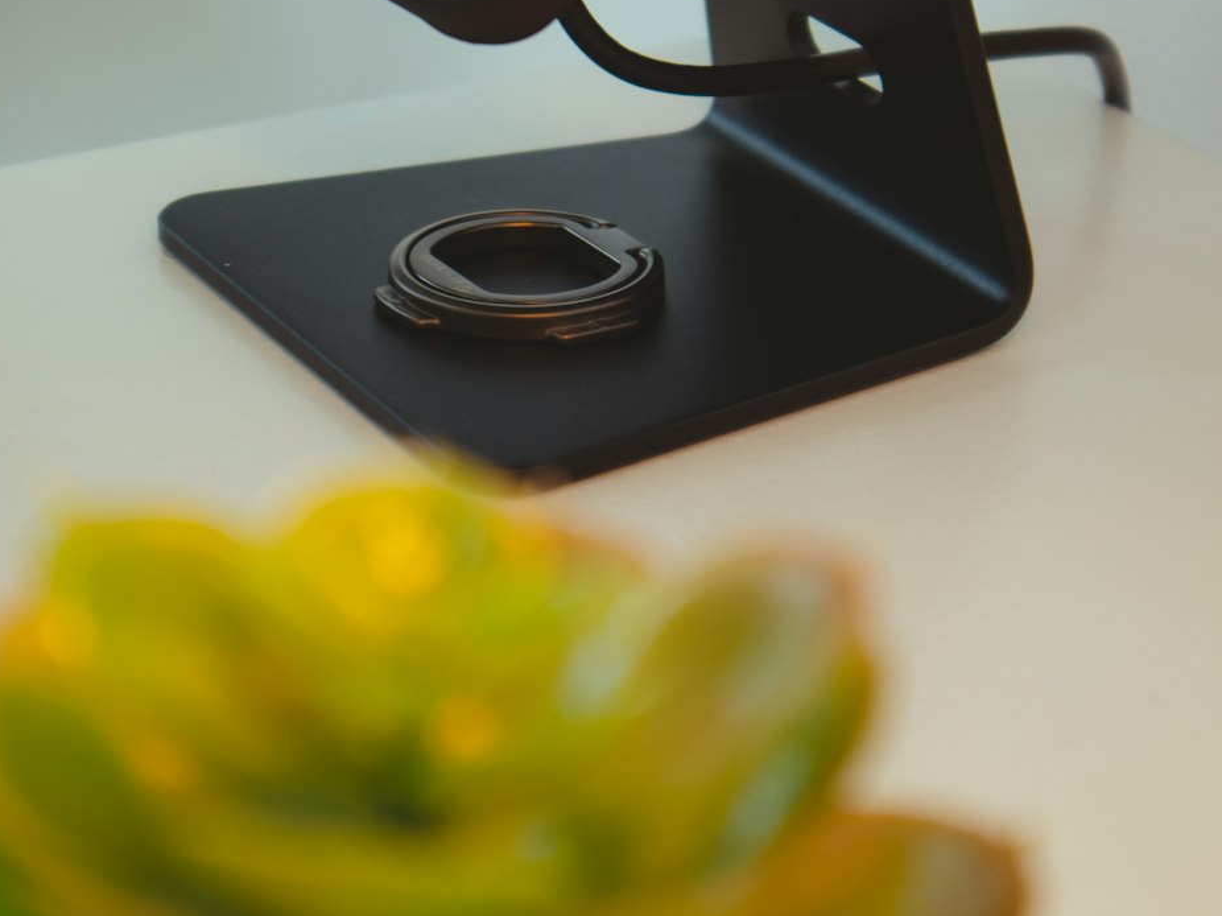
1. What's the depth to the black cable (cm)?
57.5 centimeters.
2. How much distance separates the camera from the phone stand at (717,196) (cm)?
59.8 centimeters.
